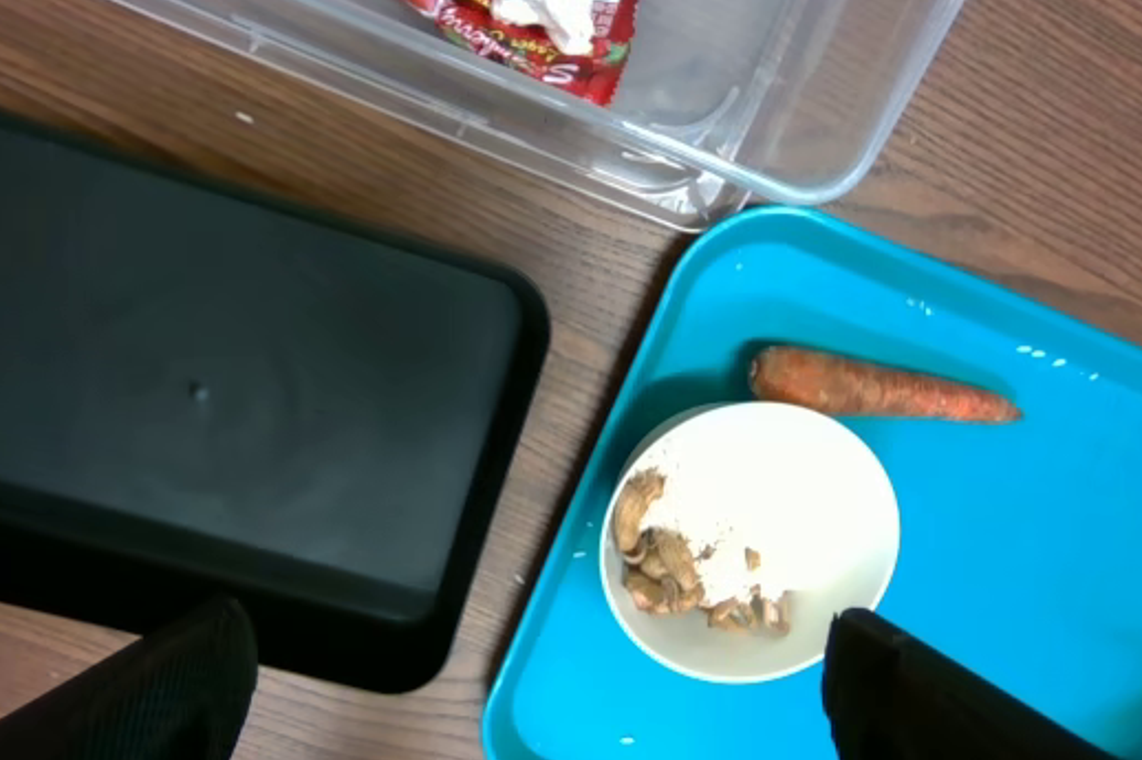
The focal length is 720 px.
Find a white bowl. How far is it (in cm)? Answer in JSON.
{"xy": [816, 472], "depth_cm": 29.7}
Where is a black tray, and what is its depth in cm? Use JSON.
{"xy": [139, 472], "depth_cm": 31.3}
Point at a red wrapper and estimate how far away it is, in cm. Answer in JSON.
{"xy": [587, 73], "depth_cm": 25.4}
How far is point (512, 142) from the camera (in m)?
0.29
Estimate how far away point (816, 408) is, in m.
0.29
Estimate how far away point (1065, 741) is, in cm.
6.1
